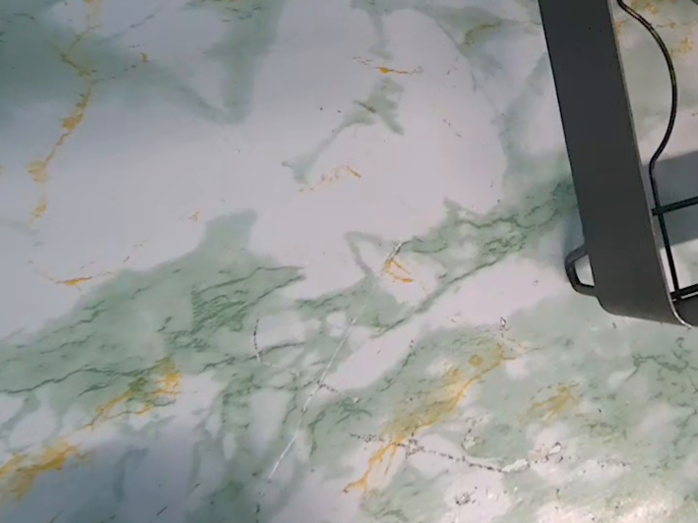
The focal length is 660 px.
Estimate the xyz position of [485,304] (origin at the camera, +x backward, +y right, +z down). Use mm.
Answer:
(-262, 57, 16)

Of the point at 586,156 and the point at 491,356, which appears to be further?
the point at 491,356

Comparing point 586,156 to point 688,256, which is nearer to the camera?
point 586,156

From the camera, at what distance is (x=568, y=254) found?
0.867ft

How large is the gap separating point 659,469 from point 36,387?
236 millimetres

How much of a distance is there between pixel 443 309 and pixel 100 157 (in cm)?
13.0

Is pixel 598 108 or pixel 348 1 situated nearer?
pixel 598 108

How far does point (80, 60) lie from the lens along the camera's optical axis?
0.246 metres

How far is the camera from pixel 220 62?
0.820 ft

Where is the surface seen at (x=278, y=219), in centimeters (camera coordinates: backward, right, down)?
(-25.3, -2.2, -1.5)

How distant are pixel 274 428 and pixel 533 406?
0.100 m

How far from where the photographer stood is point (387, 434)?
25.8cm

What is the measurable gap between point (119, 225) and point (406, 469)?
0.430ft

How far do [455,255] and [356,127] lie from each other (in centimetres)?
6.0

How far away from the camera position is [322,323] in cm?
25.5

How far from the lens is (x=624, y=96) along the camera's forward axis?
191 mm

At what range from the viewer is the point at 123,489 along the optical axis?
0.819ft

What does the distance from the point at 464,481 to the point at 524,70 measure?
0.514 ft

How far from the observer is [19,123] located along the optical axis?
0.803 feet

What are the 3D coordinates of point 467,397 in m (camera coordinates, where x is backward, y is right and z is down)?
(-0.262, 0.049, 0.050)

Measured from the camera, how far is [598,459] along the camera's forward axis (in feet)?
0.879
